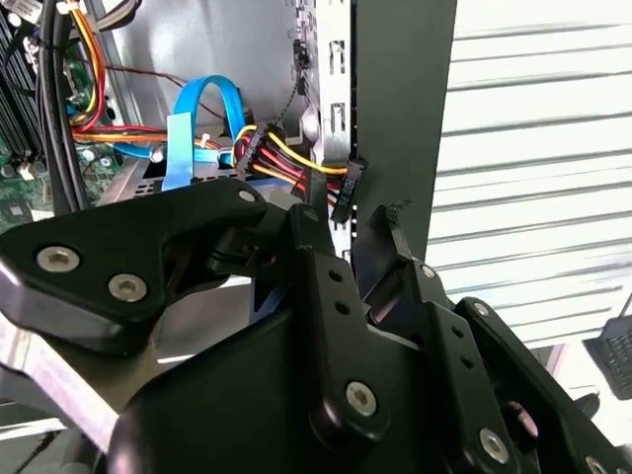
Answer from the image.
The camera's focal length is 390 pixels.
Which is more close to camera, the spot at (396,398) or the spot at (118,168)?
=> The spot at (396,398)
